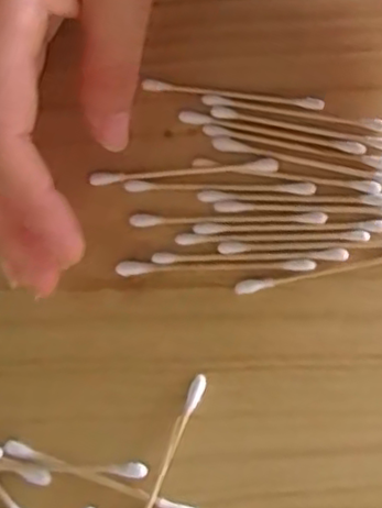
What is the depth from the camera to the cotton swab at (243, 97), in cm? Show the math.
Opposite edges: (141, 87), (324, 108)
Real span parallel to the image plane ~ 7.2 cm
Span in pixels = sqrt((324 - 141)**2 + (108 - 87)**2) = 184 px
Focal length ~ 690 px
Depth = focal length * real span / span in pixels = 690 * 7.2 / 184 = 27.0 cm
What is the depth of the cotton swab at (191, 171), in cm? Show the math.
Opposite edges: (89, 177), (279, 164)
Real span parallel to the image plane ~ 7.1 cm
Span in pixels = sqrt((279 - 89)**2 + (177 - 164)**2) = 190 px
Depth = focal length * real span / span in pixels = 690 * 7.1 / 190 = 25.8 cm
